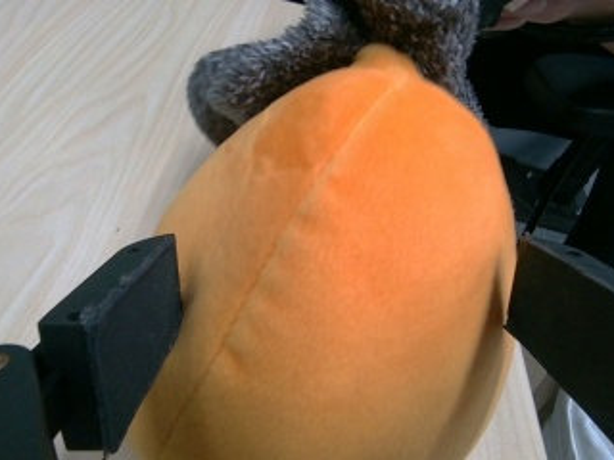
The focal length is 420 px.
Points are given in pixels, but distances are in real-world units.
Pixel <490, 334> to pixel <469, 397>, how far?

0.6 in

Pixel <325, 135> to pixel <313, 104>, how far?

0.4 in

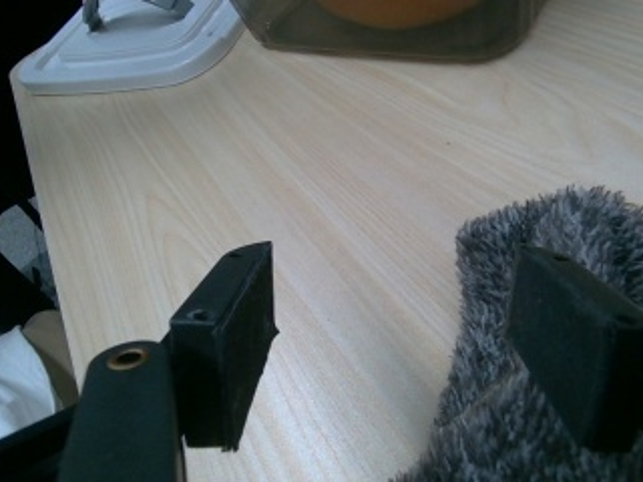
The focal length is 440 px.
Pixel <129, 258> to pixel <1, 384>, how far?

6.5 in

Pixel <547, 340> to pixel <495, 239>, how far?

2.6 in

